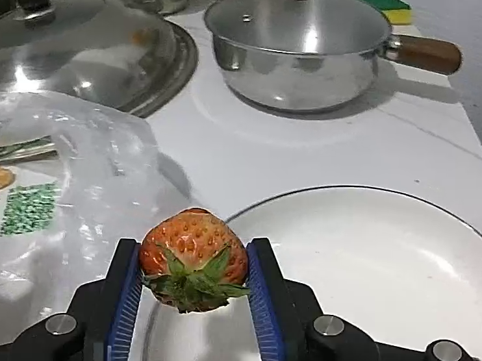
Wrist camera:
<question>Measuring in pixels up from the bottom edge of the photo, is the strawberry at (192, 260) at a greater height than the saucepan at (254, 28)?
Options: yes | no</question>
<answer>no</answer>
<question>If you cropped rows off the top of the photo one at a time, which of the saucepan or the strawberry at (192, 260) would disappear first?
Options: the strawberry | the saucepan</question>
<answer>the saucepan</answer>
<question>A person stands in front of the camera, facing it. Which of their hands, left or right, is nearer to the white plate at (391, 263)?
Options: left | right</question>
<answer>left</answer>
